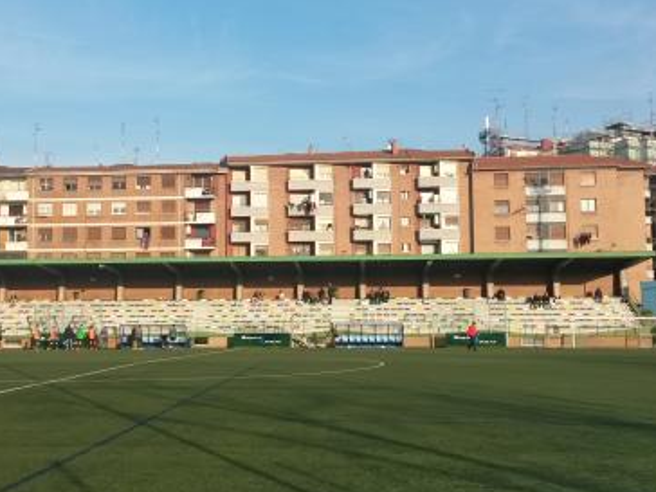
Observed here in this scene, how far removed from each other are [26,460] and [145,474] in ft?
6.69

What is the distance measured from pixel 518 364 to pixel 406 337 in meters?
25.5

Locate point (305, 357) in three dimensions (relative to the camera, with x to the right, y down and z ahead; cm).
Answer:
(-112, 546, 3931)

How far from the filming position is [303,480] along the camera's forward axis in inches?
355

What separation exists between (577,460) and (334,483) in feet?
11.1

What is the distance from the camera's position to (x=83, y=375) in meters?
25.6

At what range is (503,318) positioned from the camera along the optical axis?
6447 centimetres

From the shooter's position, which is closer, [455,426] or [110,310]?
[455,426]

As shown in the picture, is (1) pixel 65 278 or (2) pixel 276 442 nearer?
(2) pixel 276 442

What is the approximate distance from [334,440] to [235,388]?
9.33 metres

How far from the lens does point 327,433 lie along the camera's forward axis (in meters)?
12.6

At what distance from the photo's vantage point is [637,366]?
31.5 meters

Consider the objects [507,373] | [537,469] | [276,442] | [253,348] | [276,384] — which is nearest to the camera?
[537,469]

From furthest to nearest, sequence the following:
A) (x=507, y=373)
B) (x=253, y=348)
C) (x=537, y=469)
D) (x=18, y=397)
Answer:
(x=253, y=348) → (x=507, y=373) → (x=18, y=397) → (x=537, y=469)

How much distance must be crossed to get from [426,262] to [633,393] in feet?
167

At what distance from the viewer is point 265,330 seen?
59.4 m

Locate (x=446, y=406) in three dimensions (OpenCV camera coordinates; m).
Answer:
(2.38, 3.26, 16.57)

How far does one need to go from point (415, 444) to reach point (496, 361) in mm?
24334

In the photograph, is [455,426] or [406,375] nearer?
[455,426]

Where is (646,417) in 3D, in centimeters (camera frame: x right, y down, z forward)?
(566, 307, 1484)

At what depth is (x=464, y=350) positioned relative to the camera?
162ft

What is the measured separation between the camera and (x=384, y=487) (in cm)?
862

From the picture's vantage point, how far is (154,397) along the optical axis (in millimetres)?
18303
